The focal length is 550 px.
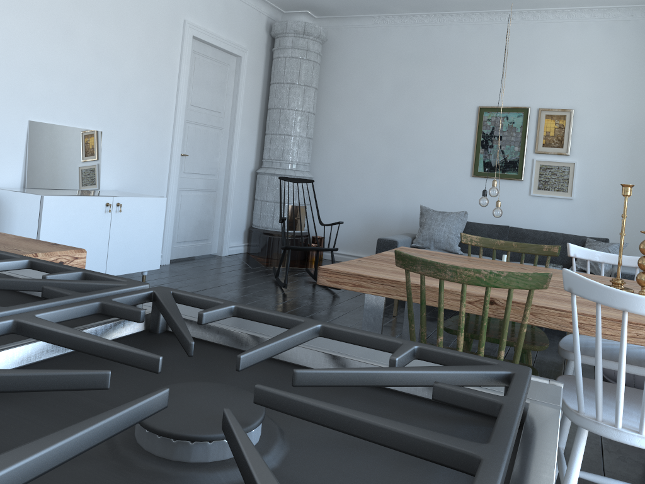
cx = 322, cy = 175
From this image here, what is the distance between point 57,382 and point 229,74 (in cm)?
636

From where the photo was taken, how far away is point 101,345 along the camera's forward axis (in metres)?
0.34

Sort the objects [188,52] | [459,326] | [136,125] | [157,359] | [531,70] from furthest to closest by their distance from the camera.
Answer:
[531,70] > [188,52] > [136,125] > [459,326] > [157,359]

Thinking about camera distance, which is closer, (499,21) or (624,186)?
(624,186)

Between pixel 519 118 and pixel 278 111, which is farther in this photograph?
pixel 278 111

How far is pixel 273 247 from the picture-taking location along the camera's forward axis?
667 cm

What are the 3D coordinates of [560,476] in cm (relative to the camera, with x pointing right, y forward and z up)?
(72, 167, -91)

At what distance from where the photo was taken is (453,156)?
6489 mm

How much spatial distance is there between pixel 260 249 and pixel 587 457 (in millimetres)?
4821

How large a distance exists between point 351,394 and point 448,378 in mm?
81

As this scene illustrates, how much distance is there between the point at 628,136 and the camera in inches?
226

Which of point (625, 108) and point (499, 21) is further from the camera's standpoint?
point (499, 21)

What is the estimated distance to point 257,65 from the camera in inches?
270

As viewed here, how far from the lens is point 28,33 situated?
4059 mm

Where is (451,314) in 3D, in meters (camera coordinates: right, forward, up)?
(1.08, 4.63, -1.16)

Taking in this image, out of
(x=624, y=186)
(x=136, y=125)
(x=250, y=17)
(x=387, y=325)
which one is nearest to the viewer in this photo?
(x=624, y=186)

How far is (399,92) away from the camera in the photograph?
6.81 meters

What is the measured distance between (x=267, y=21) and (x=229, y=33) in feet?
2.79

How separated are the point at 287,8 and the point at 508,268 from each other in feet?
17.4

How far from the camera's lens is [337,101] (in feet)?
23.4

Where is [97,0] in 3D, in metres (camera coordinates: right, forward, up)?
(-1.86, 4.59, 1.45)

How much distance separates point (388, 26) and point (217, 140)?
100 inches

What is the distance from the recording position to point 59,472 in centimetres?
27
